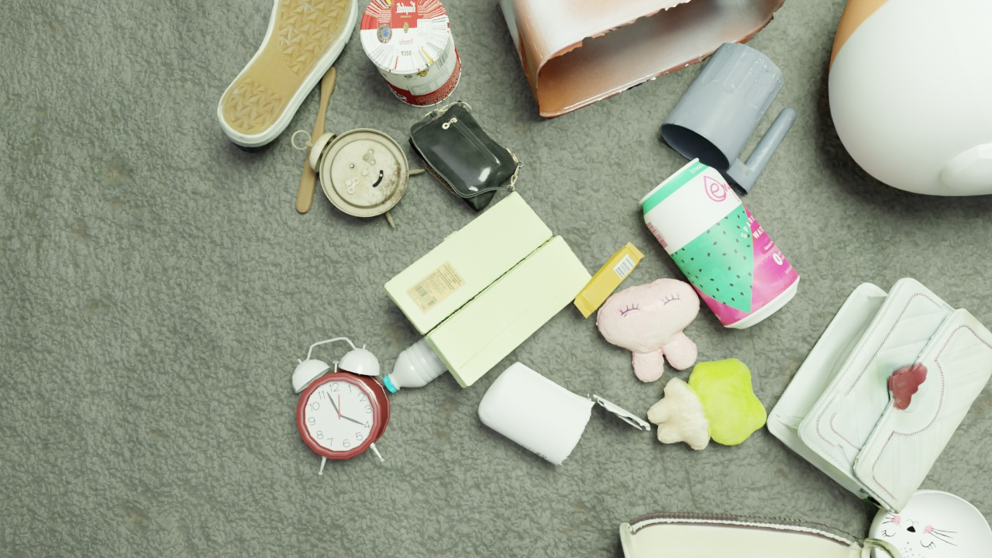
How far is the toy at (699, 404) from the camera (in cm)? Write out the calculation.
Edges: (647, 413), (767, 413)
Physical size ≈ 12.4 cm
Apparent size = 767 - 647 = 120 px
Focal length ≈ 710 px
Depth = focal length * physical size / apparent size = 710 * 12.4 / 120 = 73.4 cm
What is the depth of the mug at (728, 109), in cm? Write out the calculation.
Edges: (760, 52), (688, 158)
Physical size ≈ 13.4 cm
Apparent size = sqrt((760 - 688)^2 + (158 - 52)^2) = 128 px
Depth = focal length * physical size / apparent size = 710 * 13.4 / 128 = 74.3 cm
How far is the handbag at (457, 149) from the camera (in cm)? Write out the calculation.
Edges: (436, 109), (510, 190)
Physical size ≈ 11.8 cm
Apparent size = sqrt((510 - 436)^2 + (190 - 109)^2) = 110 px
Depth = focal length * physical size / apparent size = 710 * 11.8 / 110 = 76.2 cm
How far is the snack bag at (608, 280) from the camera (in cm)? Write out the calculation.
Edges: (636, 248), (578, 310)
Physical size ≈ 9.0 cm
Apparent size = sqrt((636 - 578)^2 + (310 - 248)^2) = 85 px
Depth = focal length * physical size / apparent size = 710 * 9.0 / 85 = 75.2 cm
